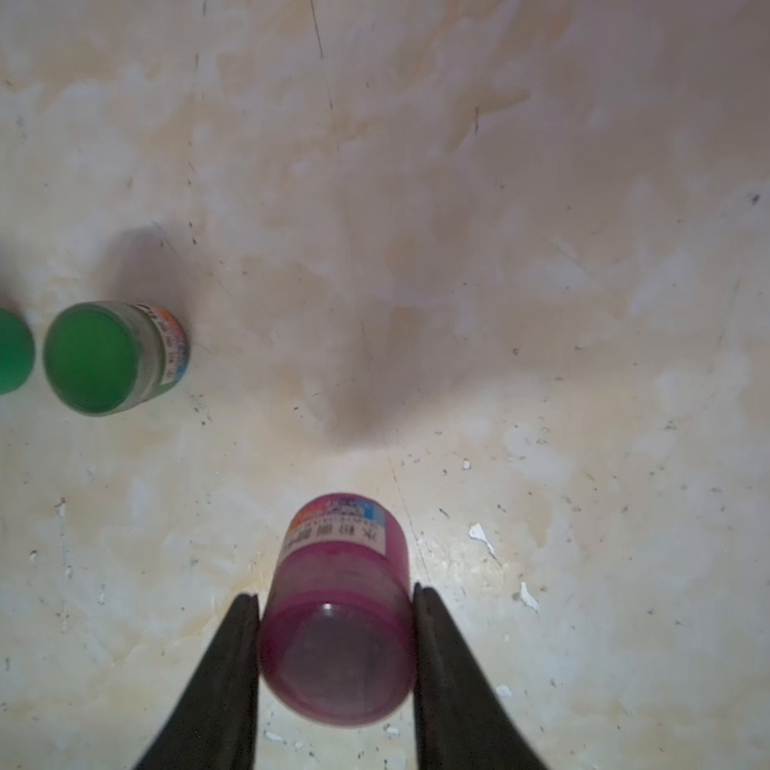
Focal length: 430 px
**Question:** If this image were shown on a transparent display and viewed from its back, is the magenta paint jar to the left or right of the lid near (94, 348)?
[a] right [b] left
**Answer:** b

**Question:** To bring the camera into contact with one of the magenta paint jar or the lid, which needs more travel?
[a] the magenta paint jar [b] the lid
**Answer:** b

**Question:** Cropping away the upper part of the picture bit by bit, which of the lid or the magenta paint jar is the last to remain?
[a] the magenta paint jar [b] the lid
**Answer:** a

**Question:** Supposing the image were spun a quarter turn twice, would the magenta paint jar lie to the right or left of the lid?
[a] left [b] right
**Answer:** a

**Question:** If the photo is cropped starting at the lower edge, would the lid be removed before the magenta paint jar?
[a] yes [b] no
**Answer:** b

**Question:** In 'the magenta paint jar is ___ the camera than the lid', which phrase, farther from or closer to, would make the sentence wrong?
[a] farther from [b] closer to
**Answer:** a

